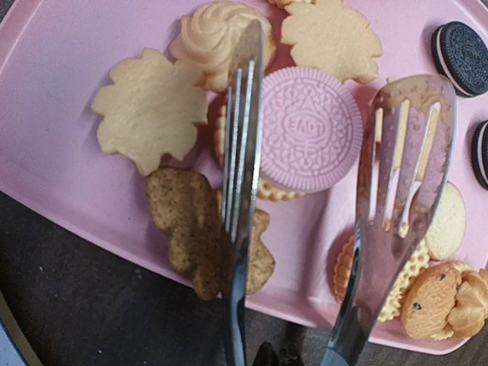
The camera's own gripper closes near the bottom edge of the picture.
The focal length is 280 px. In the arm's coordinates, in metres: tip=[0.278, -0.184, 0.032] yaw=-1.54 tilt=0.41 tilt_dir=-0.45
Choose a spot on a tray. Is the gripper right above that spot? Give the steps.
Tray: pixel (60, 45)
Where the gripper would land: (266, 323)
Gap right in the picture ≈ -0.093 m
Gap up in the picture ≈ 0.125 m
Picture right, in the arm's axes = (cos(yaw), sin(yaw)) = (cos(-1.54), sin(-1.54)) = (0.031, -1.000)
Picture up, in the arm's axes = (-sin(yaw), cos(yaw)) = (1.000, 0.031)
Move = gap right × picture right + gap up × picture up = -0.093 × (0.031, -1.000) + 0.125 × (1.000, 0.031) = (0.122, 0.097) m
Goal = tip + move = (0.278, -0.184) + (0.122, 0.097) = (0.400, -0.087) m
Length of the move = √(0.122² + 0.097²) = 0.156 m
Lined up (within 0.02 m)? 0.156 ≥ 0.02, so no
